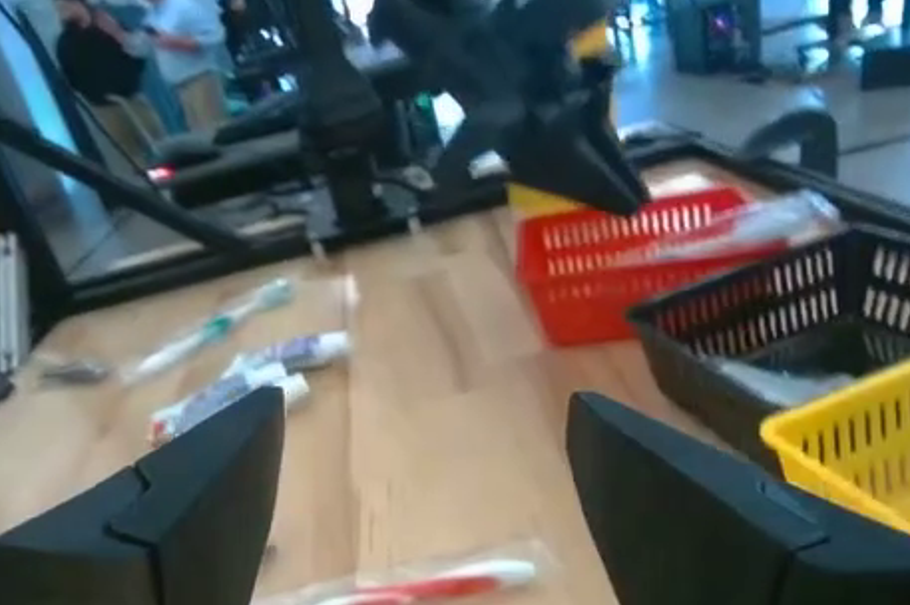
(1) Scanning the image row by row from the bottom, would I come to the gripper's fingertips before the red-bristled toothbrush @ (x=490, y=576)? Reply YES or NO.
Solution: NO.
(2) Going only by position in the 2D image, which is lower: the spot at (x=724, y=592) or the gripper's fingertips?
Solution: The spot at (x=724, y=592).
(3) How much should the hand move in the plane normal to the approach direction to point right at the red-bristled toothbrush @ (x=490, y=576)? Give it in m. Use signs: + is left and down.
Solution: [-0.037, 0.148]
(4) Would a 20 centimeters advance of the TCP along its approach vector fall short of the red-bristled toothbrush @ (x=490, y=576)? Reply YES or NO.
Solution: NO.
